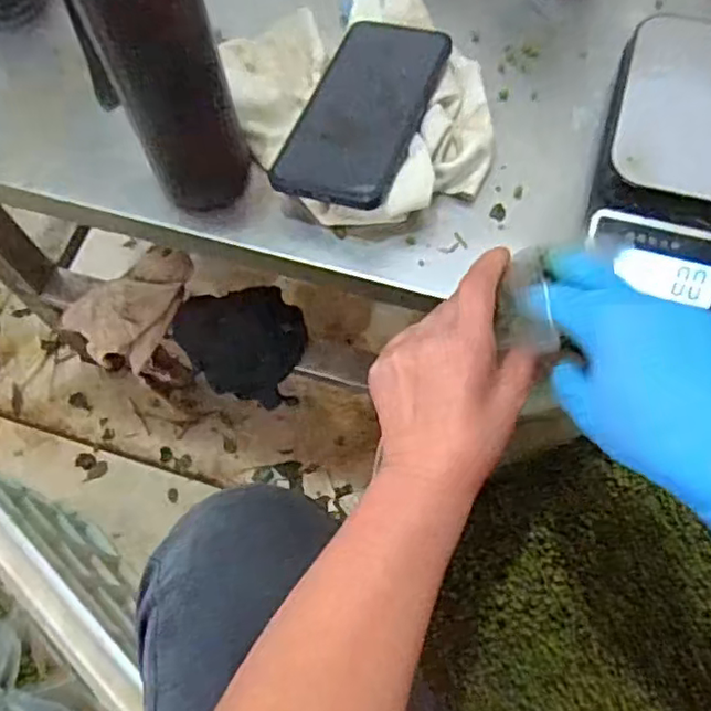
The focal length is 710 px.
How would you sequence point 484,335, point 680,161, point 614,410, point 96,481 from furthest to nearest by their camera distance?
1. point 96,481
2. point 680,161
3. point 484,335
4. point 614,410

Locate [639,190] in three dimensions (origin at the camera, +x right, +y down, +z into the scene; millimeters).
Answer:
(176, -102, 435)

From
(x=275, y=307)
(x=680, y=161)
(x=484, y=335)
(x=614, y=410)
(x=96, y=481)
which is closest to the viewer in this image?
(x=614, y=410)

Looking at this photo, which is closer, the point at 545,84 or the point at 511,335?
the point at 511,335

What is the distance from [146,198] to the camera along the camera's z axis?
51.0 cm

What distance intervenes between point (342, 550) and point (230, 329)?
41.9 centimetres

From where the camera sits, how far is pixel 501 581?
0.529 m

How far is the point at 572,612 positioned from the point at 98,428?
0.638m

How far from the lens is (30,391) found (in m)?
0.956

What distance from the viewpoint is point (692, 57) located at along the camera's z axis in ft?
1.504

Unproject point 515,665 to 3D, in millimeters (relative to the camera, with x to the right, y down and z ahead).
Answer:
(119, 232, 506)

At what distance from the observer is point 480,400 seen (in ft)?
1.199

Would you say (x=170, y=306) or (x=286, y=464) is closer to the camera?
(x=170, y=306)

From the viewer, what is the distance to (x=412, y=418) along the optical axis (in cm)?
37.5

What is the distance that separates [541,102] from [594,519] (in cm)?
31.9

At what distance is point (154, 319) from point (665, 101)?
0.492m

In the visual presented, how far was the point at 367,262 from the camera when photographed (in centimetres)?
48.2

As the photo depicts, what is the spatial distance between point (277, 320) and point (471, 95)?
0.302 m

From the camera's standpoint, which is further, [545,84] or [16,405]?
[16,405]

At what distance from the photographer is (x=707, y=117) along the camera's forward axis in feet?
1.453

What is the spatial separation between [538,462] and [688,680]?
0.197 metres

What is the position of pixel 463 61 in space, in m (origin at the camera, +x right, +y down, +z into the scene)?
(0.081, -0.219, 0.544)

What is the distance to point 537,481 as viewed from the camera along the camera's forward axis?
54.8 cm
